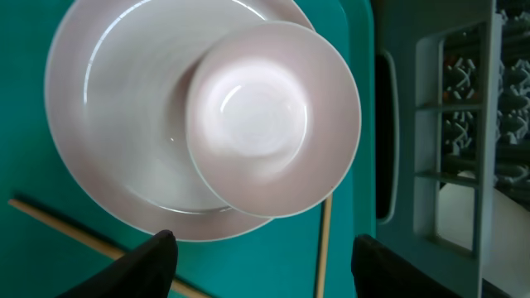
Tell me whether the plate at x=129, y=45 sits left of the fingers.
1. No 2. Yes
2. Yes
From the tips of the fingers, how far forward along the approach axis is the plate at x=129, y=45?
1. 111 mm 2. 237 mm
1. 111 mm
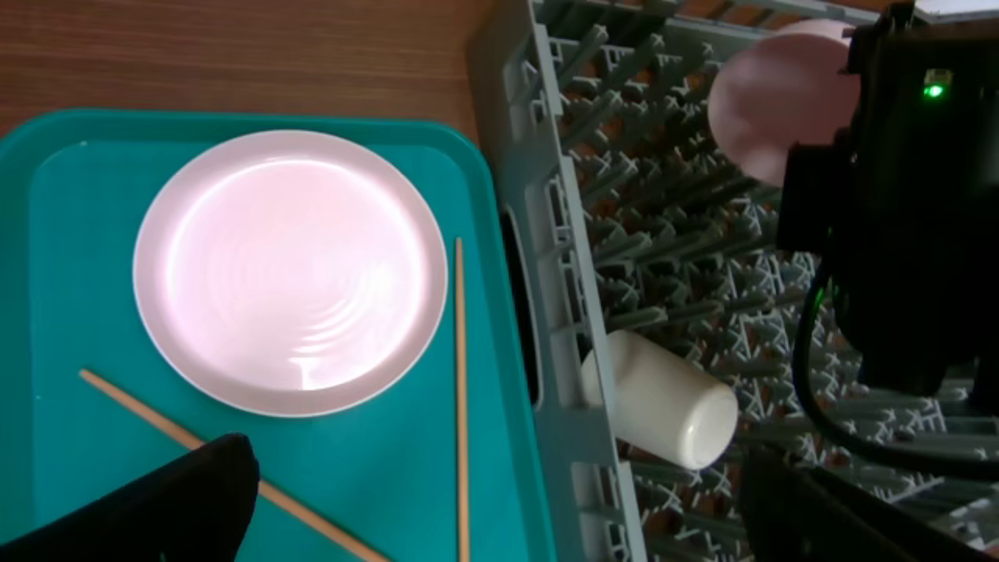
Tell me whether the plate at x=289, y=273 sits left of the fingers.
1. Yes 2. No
1. Yes
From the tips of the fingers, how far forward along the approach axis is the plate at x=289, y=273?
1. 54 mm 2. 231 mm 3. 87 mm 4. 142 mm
2. 231 mm
